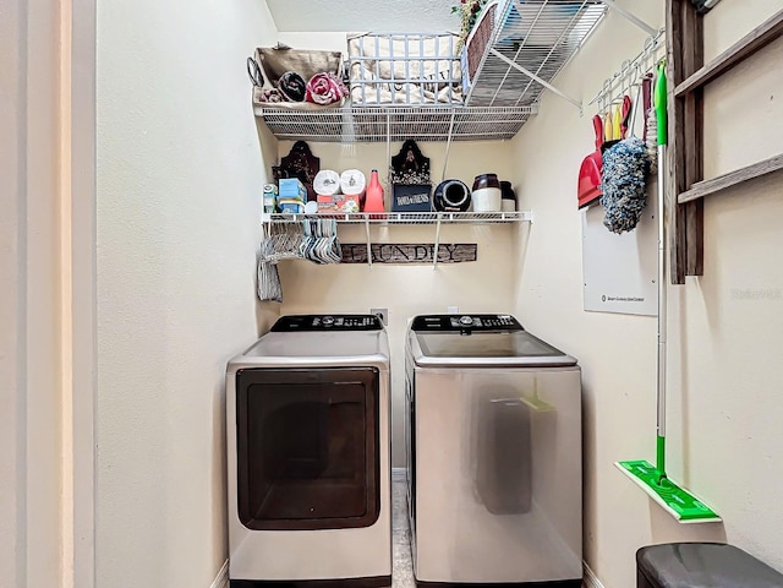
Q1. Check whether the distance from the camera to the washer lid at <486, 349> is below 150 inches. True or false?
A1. true

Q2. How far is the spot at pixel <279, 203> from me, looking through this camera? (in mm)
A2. 2689 millimeters from the camera.

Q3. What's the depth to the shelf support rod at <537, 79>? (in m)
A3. Approximately 2.074 meters.

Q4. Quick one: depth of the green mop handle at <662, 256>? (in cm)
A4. About 152.5 centimeters.

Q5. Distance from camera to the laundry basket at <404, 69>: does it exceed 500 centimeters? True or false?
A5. false

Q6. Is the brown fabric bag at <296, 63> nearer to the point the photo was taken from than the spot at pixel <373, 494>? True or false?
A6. false

